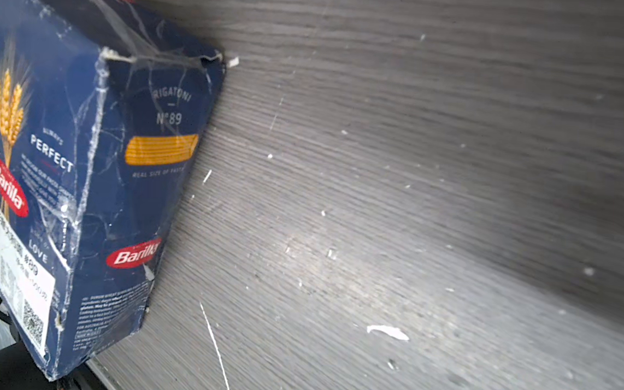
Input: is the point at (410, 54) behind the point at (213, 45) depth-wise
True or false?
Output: False
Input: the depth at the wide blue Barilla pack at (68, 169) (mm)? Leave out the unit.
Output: 143
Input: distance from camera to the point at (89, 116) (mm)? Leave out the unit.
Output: 130
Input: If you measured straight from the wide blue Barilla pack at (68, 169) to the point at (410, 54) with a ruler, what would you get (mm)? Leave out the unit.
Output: 143
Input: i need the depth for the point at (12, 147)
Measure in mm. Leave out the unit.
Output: 160
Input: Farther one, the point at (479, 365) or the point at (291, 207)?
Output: point at (291, 207)
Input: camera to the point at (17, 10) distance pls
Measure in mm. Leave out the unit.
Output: 140
